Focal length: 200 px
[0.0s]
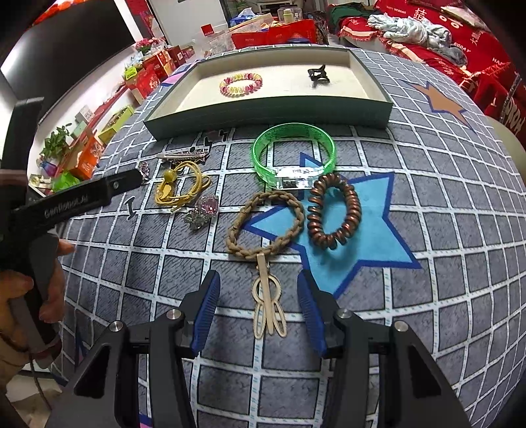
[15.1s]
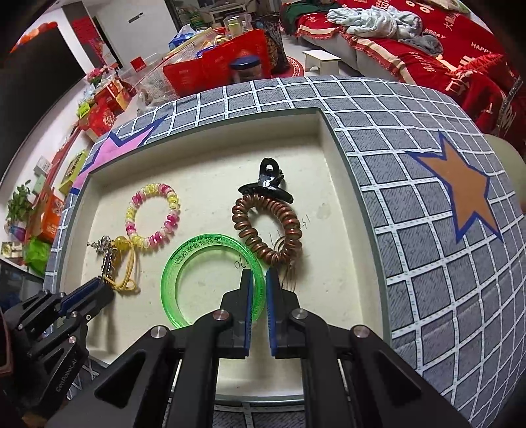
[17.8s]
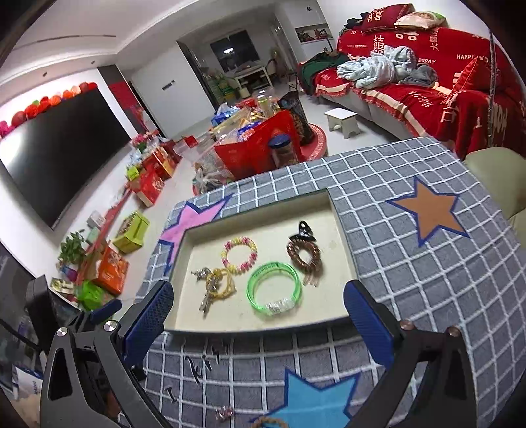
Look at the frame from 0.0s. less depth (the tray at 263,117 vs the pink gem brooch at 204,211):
The pink gem brooch.
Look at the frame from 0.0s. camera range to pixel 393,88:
21.1 cm.
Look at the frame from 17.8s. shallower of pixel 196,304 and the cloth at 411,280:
The cloth at 411,280.
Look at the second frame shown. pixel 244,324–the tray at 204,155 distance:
17.0 cm.
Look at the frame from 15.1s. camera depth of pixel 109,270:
15.1 cm.
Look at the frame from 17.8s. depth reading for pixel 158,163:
231.2 cm.
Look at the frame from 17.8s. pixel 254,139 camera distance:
71.9 cm.
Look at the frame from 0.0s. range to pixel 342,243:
11.7 cm.
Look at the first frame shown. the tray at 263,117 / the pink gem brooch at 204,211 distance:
12.0 cm.
